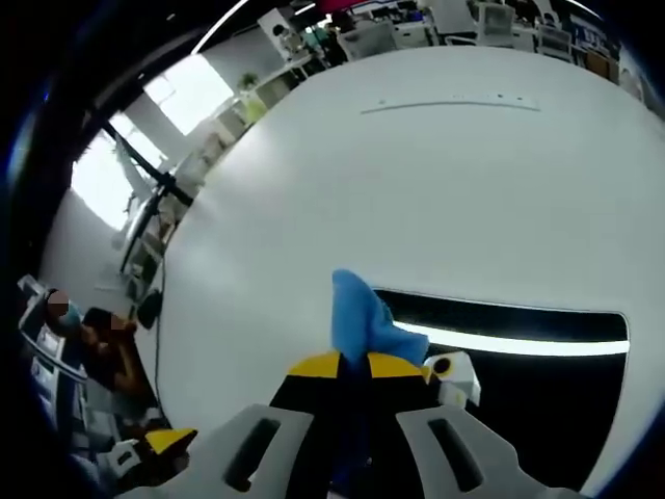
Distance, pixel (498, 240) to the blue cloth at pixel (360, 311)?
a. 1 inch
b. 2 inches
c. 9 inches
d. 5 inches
d
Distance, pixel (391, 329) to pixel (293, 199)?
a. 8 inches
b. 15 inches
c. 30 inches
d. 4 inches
a
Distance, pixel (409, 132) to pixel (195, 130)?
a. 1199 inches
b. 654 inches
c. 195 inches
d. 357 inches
c
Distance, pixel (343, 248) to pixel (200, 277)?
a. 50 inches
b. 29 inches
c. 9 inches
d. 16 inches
c
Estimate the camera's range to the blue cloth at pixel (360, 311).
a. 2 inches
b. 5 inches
b
